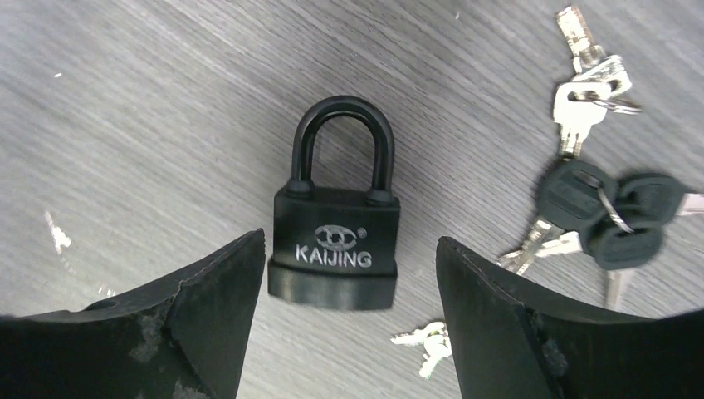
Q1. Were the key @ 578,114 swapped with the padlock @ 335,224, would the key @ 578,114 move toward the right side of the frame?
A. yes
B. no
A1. B. no

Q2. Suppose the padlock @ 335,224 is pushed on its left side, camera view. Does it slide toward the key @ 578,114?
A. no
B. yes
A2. B. yes

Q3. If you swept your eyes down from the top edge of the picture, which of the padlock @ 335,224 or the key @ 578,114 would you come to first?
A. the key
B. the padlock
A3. A. the key

